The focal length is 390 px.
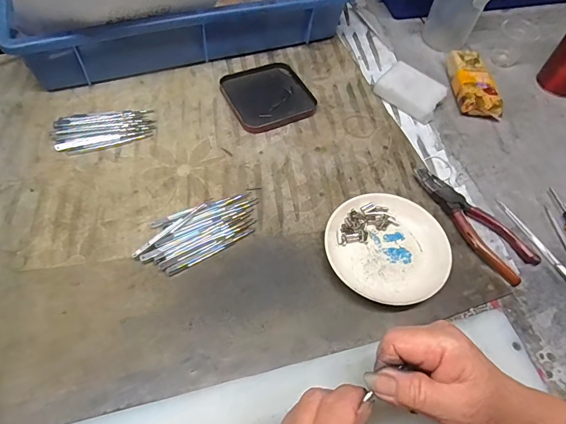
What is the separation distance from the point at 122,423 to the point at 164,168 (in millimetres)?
249

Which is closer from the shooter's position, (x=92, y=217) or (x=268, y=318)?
(x=268, y=318)

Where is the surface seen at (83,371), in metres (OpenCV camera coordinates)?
(-0.161, 0.129, 0.315)

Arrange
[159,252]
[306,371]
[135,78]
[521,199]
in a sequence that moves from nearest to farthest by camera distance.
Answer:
[306,371] → [159,252] → [521,199] → [135,78]

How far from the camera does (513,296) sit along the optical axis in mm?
378

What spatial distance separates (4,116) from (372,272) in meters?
0.444

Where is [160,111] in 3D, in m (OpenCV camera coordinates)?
(-0.150, -0.122, 0.476)

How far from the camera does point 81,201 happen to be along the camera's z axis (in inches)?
15.81

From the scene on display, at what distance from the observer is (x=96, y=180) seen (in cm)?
41.7

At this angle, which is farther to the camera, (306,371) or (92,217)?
(92,217)

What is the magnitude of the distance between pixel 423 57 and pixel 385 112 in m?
0.141

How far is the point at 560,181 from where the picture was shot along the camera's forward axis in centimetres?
46.2

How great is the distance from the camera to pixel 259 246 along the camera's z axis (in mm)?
388

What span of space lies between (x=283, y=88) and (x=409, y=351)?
373 mm

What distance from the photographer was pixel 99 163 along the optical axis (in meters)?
0.427

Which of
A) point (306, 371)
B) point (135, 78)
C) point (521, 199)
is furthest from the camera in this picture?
point (135, 78)

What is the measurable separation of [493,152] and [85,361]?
49.2 cm

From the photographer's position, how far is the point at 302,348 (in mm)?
336

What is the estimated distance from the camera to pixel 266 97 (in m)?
0.503

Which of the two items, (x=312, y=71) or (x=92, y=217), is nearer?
(x=92, y=217)

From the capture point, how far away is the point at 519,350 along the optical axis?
1.124ft

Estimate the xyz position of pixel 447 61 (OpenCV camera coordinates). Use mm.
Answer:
(232, -212, 550)

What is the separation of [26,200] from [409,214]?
1.283 ft
